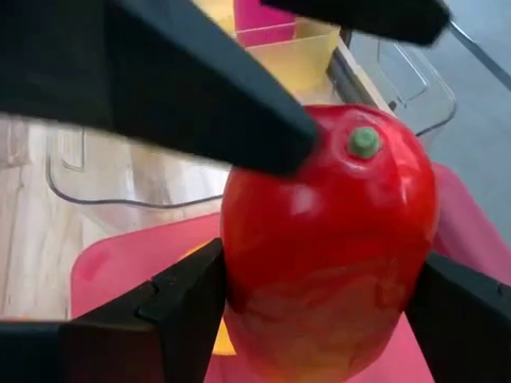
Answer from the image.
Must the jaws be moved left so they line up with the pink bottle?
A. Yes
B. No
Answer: A.
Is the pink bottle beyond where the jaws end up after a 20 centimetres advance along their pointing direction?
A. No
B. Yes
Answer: B.
